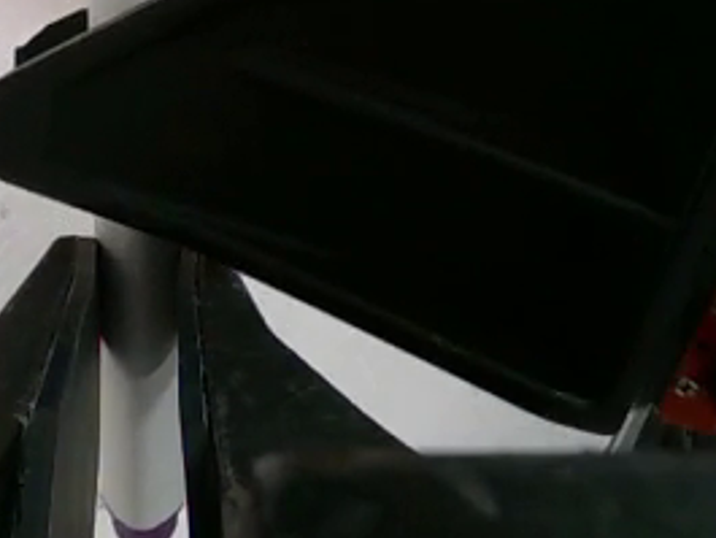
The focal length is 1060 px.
Q1. Estimate the distance from the camera to the spot at pixel (163, 325).
A1. 13.8 centimeters.

Q2. Depth order question: does the spot at pixel (241, 220) come after the spot at pixel (36, 428) going away from the camera? (Y/N)
A2. Y.

Q3. Which has the larger depth value, the spot at pixel (414, 379) or the spot at pixel (684, 344)?
A3. The spot at pixel (414, 379).

Q4. Quick one: depth of the spot at pixel (158, 314)?
A4. 13.7 centimeters.

Q5. how about the spot at pixel (155, 109), is it farther than 28 centimeters from the camera
(Y/N)
A5. N.

Q6. Estimate, in the real 3D scene, the distance from the spot at pixel (414, 379) to the spot at pixel (158, 314).
A6. 27.3 centimeters.

Q7. Calculate the distance from the spot at pixel (155, 109) to the spot at pixel (684, 344).
A7. 6.0 centimeters.

